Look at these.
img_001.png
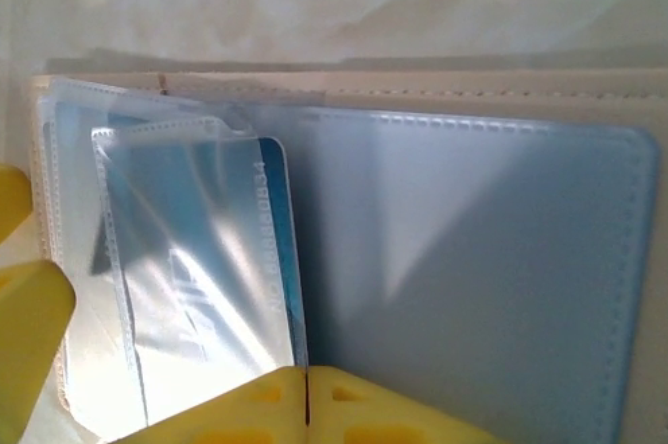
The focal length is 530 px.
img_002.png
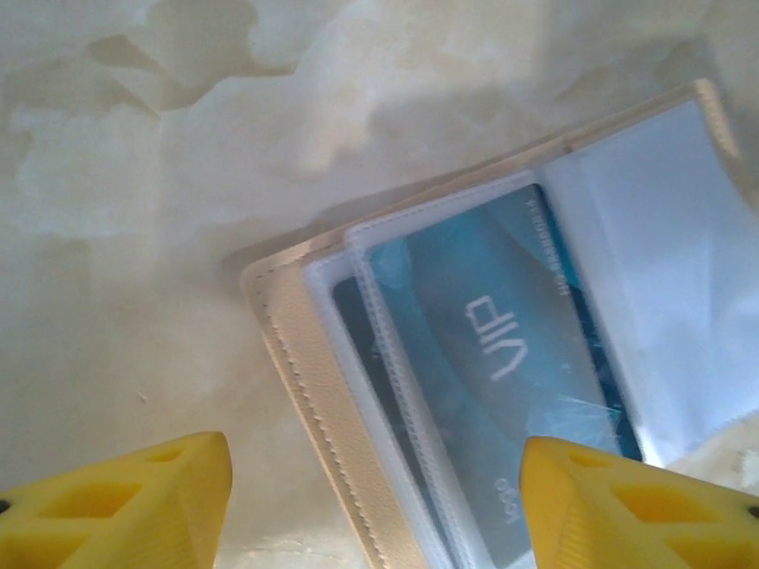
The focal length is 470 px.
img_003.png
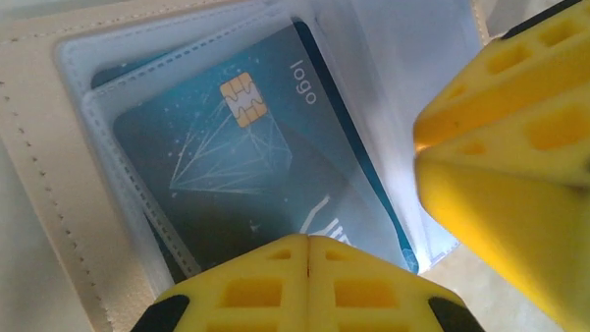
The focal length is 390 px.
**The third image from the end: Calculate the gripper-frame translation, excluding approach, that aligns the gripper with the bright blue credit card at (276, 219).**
left: 5 millimeters and up: 27 millimeters

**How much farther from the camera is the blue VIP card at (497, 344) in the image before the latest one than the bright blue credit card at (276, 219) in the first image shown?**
25 millimeters

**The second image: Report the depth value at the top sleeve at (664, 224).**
143 millimeters

